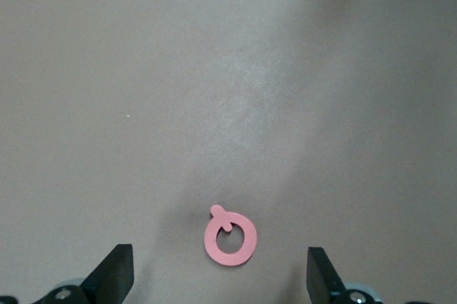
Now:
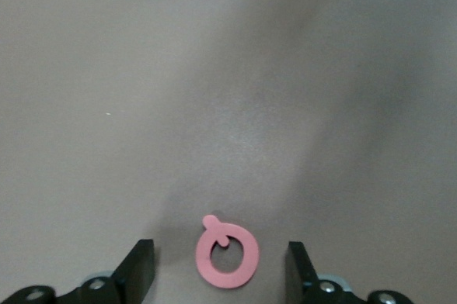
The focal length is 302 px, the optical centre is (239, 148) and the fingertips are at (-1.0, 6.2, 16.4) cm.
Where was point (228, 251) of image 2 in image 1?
[231, 235]
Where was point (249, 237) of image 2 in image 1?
[249, 224]
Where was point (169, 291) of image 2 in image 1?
[179, 268]
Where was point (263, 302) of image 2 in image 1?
[259, 278]
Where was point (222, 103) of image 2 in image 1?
[228, 109]
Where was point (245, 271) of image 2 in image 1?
[245, 252]
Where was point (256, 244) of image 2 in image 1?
[254, 230]
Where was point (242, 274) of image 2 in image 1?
[242, 254]
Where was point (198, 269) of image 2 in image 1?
[206, 249]
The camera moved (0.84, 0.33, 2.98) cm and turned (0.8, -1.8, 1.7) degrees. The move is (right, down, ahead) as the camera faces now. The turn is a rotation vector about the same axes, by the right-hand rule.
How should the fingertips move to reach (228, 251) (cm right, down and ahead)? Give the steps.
In image 1: (231, 235)
Lens distortion: small
Without the rotation = (231, 235) rotated by (-0.8, 1.8, -1.7) degrees = (243, 240)
Shift in x = 243 − 228 = 15 px
Pixels from centre = 243 − 239 = 4 px
Depth = (focal length × move right − pixels from centre × move ahead) / shift = (302 × 0.84 − 4 × 2.98) / 15 = (253.68 − 11.92) / 15 = 241.76 / 15 = 16.1 cm
Right of the camera = (x − centre x) × depth / focal length = (228 − 239) × 16.1 / 302 = -0.6 cm
Down from the camera = (y − centre y) × depth / focal length = (251 − 148) × 16.1 / 302 = 5.5 cm
From the fingertips = (right, down, depth) − fingertips = (-0.6, 5.5, 16.1) − (-1.0, 6.2, 16.4) = (0.4, -0.7, -0.3) cm
Between the fingers? yes
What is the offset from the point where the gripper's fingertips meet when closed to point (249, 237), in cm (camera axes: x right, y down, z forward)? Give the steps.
In image 1: (249, 224)
Lens distortion: small
Without the rotation = (249, 224) rotated by (-0.8, 1.8, -1.7) degrees = (261, 228)
Shift in x = 261 − 249 = 12 px
Pixels from centre = 261 − 239 = 22 px
Depth = (focal length × move right − pixels from centre × move ahead) / shift = (302 × 0.84 − 22 × 2.98) / 12 = (253.68 − 65.56) / 12 = 188.12 / 12 = 15.7 cm
Right of the camera = (x − centre x) × depth / focal length = (249 − 239) × 15.7 / 302 = 0.5 cm
Down from the camera = (y − centre y) × depth / focal length = (237 − 148) × 15.7 / 302 = 4.6 cm
From the fingertips = (right, down, depth) − fingertips = (0.5, 4.6, 15.7) − (-1.0, 6.2, 16.4) = (1.5, -1.6, -0.7) cm
Between the fingers? maybe
